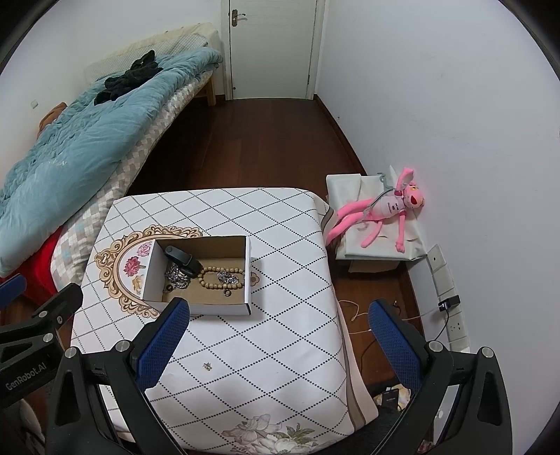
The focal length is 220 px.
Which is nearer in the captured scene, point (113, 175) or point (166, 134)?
point (113, 175)

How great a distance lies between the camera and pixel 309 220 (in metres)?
0.468

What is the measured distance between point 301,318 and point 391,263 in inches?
23.21

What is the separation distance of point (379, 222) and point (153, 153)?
1526 mm

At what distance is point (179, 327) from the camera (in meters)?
0.094

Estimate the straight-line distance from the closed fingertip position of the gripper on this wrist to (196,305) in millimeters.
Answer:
212

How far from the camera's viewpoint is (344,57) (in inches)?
41.96

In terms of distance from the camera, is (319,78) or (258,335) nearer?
(258,335)

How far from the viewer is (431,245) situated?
2.095ft

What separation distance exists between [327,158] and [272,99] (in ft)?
3.681

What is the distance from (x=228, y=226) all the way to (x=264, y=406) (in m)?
0.354

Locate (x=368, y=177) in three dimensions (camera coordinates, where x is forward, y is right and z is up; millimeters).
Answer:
(889, 409, 270)

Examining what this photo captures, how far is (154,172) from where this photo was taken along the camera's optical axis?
1199mm

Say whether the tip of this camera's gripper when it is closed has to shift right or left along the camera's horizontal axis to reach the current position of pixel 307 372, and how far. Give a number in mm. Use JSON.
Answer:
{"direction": "right", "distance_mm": 46}

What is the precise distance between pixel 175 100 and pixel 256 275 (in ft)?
3.653

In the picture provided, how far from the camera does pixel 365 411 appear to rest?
0.863 feet

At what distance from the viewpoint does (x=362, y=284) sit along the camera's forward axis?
2.752 ft

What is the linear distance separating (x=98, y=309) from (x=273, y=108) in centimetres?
200.4

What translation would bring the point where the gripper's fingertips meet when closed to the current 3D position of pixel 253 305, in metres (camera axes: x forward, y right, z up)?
(0.232, -0.043, -0.081)

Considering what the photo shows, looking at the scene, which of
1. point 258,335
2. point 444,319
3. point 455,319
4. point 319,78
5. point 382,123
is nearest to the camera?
point 258,335

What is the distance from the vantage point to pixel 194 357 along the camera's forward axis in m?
0.302

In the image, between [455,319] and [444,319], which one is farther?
[444,319]

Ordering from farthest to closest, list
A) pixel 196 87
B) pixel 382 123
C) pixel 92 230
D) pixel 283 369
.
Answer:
pixel 196 87 → pixel 382 123 → pixel 92 230 → pixel 283 369

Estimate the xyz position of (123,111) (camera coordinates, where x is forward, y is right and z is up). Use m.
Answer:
(0.562, -0.590, 0.481)

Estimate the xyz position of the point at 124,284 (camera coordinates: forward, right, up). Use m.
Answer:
(0.360, -0.320, -0.098)

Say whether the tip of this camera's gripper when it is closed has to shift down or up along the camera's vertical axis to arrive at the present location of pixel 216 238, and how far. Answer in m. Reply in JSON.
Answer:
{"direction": "up", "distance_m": 0.035}

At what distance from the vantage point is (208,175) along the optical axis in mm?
1185
